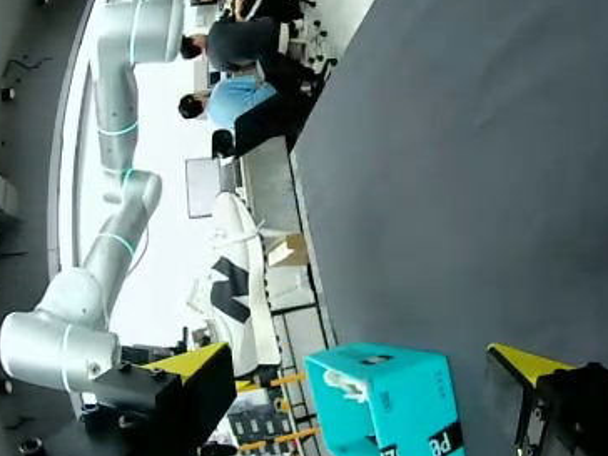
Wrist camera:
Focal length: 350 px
<question>How much farther from the viewer is the spot at (x=364, y=111) than the spot at (x=573, y=25)?</question>
<answer>approx. 18.4 inches</answer>
